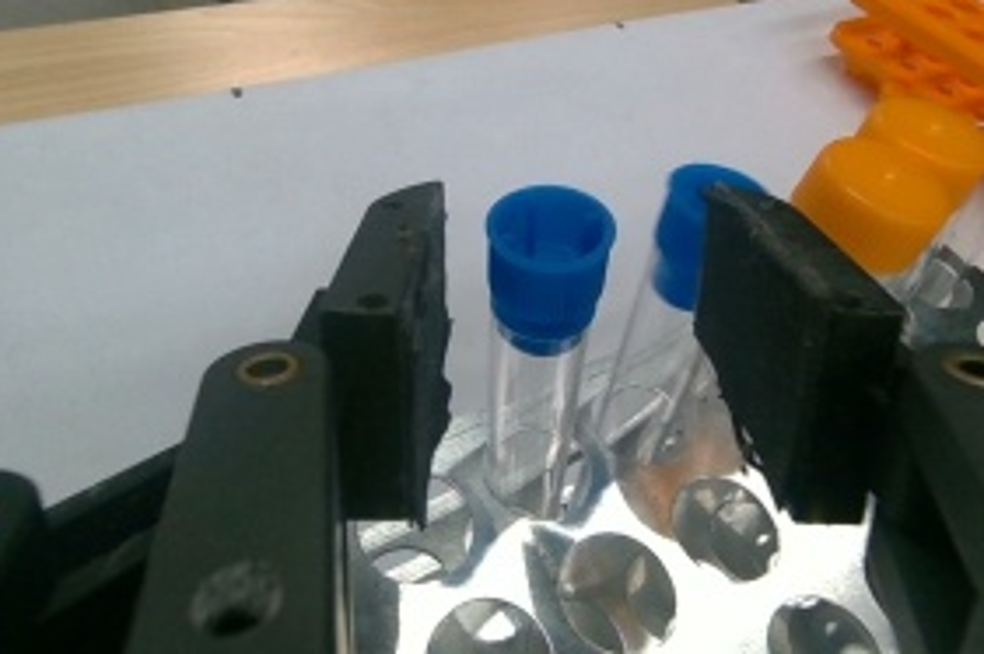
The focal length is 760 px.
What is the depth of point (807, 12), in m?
0.445
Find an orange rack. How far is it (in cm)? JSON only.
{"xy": [975, 36], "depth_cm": 35.1}
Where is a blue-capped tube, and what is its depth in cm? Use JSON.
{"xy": [551, 225], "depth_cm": 8.9}
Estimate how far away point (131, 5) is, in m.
1.579
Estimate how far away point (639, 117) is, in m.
0.345
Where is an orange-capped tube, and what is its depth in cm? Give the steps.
Pixel: (870, 197)
Endpoints: (816, 158), (928, 241)
Span in pixels = √((928 - 816)² + (241 - 158)²) = 139 px
Physical span ≈ 2.0 cm
Distance from the camera = focal length × physical span / span in pixels = 760 × 2.0 / 139 = 10.9 cm
